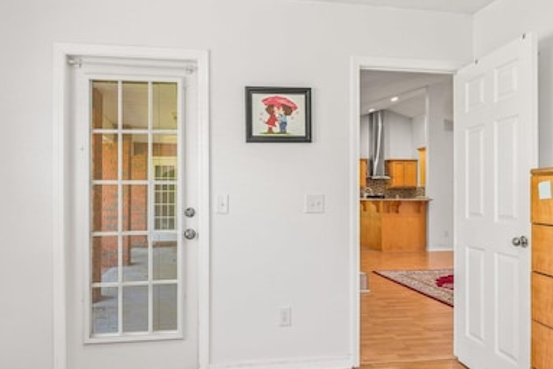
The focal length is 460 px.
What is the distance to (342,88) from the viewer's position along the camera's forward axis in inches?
121

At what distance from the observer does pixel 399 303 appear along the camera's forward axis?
4727 mm

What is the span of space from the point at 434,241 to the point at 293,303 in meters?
6.31

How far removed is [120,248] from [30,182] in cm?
65

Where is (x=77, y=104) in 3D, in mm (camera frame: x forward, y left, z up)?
(2825, 1237, 492)

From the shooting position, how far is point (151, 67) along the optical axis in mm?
2921

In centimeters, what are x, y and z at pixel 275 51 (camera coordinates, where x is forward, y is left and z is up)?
(299, 1, 85)

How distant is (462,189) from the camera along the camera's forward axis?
121 inches

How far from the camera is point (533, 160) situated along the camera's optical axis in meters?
2.42

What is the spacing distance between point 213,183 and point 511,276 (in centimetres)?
181

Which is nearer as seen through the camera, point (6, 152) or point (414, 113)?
point (6, 152)

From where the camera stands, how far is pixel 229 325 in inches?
113

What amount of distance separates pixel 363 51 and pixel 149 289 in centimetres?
210

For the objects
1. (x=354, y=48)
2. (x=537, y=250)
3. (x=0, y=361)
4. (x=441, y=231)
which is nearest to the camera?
(x=537, y=250)

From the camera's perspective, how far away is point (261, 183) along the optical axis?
9.67 feet

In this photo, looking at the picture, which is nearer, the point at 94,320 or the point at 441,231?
the point at 94,320

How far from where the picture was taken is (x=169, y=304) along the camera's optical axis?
2.91m

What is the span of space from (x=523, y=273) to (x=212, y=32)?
2283 mm

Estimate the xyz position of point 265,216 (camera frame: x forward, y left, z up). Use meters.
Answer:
(2.95, 0.07, -0.21)

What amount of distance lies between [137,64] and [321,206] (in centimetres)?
148

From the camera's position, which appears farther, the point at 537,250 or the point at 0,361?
the point at 0,361

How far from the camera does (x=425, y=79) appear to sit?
698 centimetres

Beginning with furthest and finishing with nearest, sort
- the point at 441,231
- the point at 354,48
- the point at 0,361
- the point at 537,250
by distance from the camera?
the point at 441,231 → the point at 354,48 → the point at 0,361 → the point at 537,250
